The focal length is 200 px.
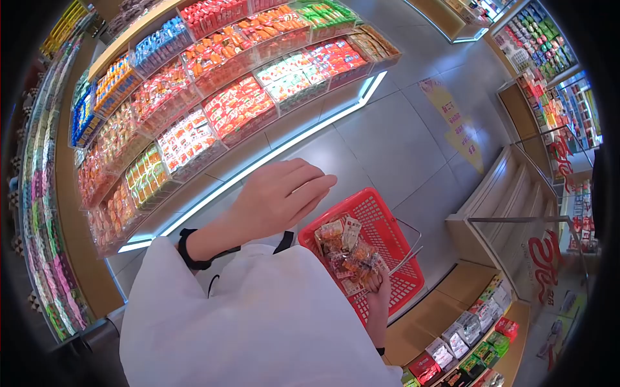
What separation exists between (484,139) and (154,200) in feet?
12.07

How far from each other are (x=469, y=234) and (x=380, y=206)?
1341mm

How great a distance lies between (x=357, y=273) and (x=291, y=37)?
43.25 inches

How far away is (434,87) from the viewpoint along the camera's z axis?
1.70m

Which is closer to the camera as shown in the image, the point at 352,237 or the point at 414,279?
the point at 414,279

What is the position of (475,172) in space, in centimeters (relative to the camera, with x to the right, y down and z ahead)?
(206.1, -26.1, 173.4)

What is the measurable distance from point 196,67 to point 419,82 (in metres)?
2.15

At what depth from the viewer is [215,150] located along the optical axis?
764 mm

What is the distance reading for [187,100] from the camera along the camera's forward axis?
0.65 metres

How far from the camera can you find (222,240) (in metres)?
0.24

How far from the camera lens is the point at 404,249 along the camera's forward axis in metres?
0.66

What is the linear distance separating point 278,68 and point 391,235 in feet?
2.87

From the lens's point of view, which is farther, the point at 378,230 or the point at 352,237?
the point at 352,237

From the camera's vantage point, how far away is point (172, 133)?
0.72 metres

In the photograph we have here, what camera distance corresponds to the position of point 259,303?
0.20m

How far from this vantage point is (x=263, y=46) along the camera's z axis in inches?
25.17

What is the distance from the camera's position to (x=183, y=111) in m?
0.69

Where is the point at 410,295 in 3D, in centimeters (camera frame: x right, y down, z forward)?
(42.2, 40.5, 63.8)

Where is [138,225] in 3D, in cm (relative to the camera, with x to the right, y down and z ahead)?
(-90.9, 16.9, 78.9)

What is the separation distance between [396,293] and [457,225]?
1190mm
